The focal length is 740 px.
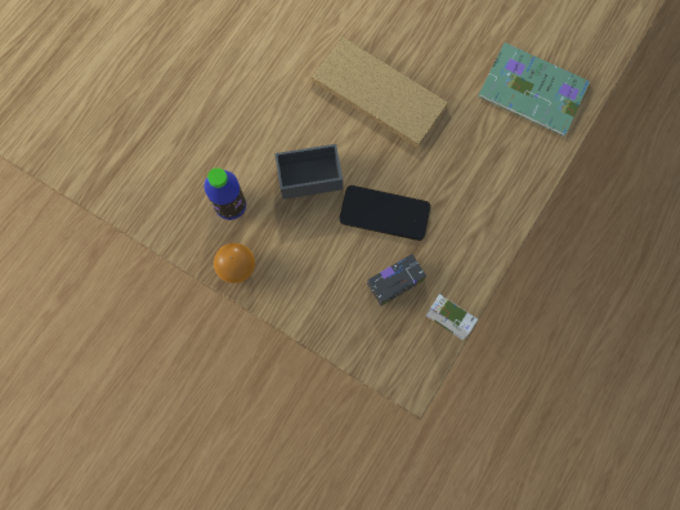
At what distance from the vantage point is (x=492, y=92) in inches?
54.93

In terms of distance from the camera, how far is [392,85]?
1390 mm

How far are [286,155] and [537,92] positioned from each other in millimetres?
499

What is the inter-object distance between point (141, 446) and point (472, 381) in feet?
3.00

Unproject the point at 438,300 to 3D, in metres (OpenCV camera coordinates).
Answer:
(0.165, 0.076, 1.224)

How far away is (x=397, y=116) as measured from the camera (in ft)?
4.51

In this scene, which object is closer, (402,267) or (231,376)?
(402,267)

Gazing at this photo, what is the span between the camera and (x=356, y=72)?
1.40m

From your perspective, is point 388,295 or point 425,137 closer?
point 388,295

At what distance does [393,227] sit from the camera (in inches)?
52.36

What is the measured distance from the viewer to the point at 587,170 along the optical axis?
220.2 centimetres

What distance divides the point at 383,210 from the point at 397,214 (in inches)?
1.05

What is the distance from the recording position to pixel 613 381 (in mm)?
2036

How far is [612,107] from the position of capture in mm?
2256

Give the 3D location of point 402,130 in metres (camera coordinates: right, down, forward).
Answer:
(0.117, -0.232, 1.366)

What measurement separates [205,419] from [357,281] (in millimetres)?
905
